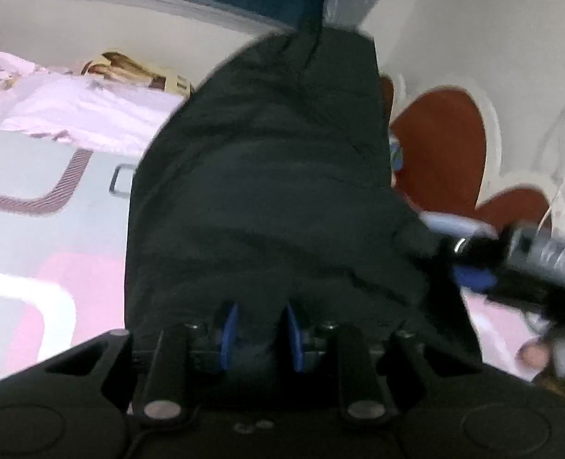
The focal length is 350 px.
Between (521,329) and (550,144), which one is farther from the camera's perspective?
(550,144)

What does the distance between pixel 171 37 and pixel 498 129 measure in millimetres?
1517

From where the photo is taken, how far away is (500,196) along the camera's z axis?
108.4cm

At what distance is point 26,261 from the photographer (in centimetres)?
25.2

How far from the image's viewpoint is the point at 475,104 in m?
1.193

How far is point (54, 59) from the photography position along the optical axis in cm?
125.3

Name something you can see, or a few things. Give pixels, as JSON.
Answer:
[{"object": "black jacket", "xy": [269, 192]}]

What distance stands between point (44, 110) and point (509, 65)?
5.214 ft

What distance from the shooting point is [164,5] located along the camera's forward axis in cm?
134.7

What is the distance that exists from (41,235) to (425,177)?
1.429 meters

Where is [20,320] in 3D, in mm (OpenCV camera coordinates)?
(-205, 72, 209)

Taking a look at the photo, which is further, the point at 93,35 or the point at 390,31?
the point at 390,31

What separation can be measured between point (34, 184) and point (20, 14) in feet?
5.032

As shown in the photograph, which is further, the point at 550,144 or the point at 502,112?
the point at 502,112

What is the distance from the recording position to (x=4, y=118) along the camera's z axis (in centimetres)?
47.1

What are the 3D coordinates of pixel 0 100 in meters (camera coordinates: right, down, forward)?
(-0.678, -0.317, 0.589)

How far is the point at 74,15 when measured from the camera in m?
1.181

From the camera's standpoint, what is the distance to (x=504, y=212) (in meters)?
1.062
